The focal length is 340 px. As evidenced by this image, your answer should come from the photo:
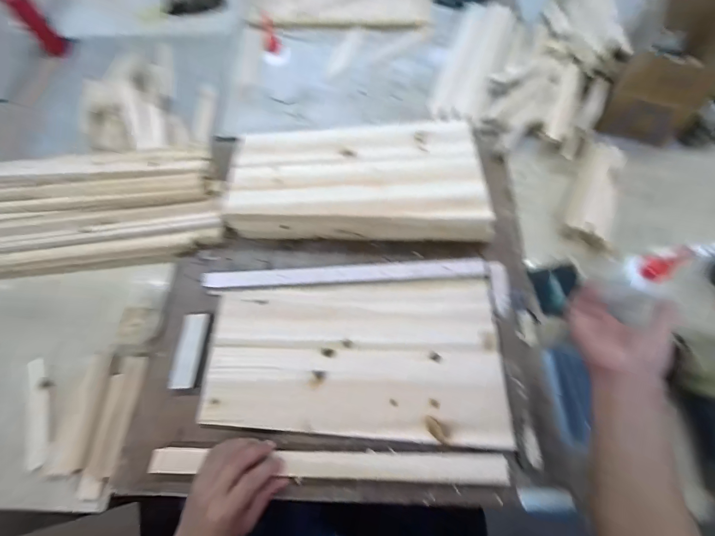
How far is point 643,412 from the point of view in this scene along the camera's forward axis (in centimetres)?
35.6

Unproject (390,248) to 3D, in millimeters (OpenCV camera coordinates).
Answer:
(57, -34, 588)

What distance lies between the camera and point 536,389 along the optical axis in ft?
1.54

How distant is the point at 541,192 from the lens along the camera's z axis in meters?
0.62

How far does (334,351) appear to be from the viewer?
19.72 inches

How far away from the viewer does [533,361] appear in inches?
19.09

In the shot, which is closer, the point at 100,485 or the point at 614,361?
the point at 614,361

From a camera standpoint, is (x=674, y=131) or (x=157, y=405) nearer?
(x=157, y=405)

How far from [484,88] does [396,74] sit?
0.19 m

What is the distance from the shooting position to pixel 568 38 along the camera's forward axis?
0.70m

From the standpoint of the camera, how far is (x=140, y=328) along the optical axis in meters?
0.54

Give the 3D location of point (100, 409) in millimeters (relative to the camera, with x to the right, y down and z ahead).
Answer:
(-371, 205, 489)

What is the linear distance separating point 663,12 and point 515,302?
61.6 cm

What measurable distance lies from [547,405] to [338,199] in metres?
0.43

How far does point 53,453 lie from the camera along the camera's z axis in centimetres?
47.1

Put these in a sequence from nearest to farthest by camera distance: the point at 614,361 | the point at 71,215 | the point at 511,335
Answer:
the point at 614,361 < the point at 511,335 < the point at 71,215

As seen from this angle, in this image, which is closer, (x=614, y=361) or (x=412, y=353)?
(x=614, y=361)

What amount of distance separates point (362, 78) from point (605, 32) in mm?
479

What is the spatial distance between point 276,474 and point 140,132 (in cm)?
66.3

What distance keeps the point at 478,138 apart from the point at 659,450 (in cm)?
55.7

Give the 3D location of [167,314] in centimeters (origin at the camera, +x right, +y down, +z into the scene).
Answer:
(-30.9, 7.6, 55.1)

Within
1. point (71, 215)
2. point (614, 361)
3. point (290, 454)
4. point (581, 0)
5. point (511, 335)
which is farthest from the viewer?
point (581, 0)

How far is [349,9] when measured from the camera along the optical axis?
33.16 inches
